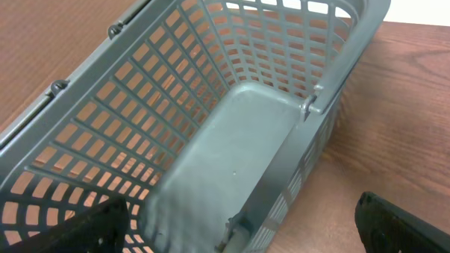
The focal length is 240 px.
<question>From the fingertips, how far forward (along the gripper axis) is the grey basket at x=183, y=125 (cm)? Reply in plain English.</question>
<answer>Roughly 34.4 centimetres ahead of the tips.</answer>
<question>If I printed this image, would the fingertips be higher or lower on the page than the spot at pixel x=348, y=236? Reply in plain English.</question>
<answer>In the image, the fingertips appear higher than the spot at pixel x=348, y=236.</answer>
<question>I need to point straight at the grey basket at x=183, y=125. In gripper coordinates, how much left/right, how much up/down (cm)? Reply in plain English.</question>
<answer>Move the gripper 11.1 centimetres to the left and 14.5 centimetres down.</answer>
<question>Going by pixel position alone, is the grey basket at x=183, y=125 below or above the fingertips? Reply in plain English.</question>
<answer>The grey basket at x=183, y=125 appears above the fingertips in the picture.</answer>
